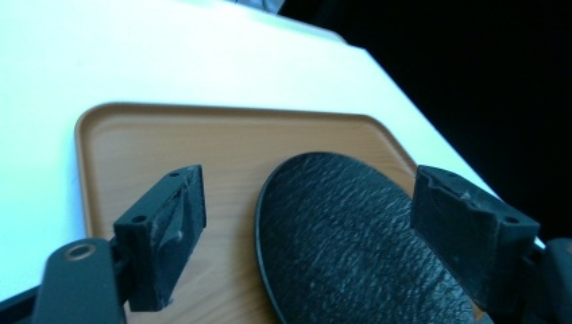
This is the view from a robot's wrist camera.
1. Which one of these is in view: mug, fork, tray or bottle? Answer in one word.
Tray
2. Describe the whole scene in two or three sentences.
A brown tray with rounded corners rests on a white tabletop, and a round, dark, textured plate-like item lies on the tray. Two dark gripper fingers reach in from the lower left and right. The background at the upper right is black.
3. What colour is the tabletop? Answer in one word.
White
4. Please estimate how far the round dark textured plate at column 350, row 236 lies from the spot at column 115, row 101. Answer in a sentence.
The distance of the round dark textured plate at column 350, row 236 from the spot at column 115, row 101 is about 22.7 cm.
